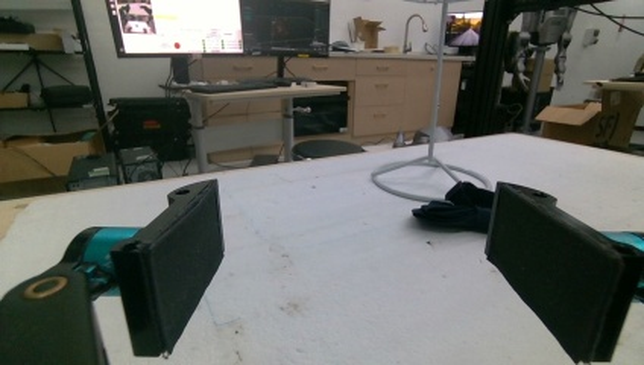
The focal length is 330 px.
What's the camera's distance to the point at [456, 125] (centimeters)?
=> about 360 centimeters
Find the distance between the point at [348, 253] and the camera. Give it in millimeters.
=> about 249 millimeters
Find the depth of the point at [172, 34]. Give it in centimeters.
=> about 149 centimeters
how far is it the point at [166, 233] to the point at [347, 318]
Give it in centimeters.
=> about 14 centimeters
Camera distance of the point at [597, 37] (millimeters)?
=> about 3551 millimeters
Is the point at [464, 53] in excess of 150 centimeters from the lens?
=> yes
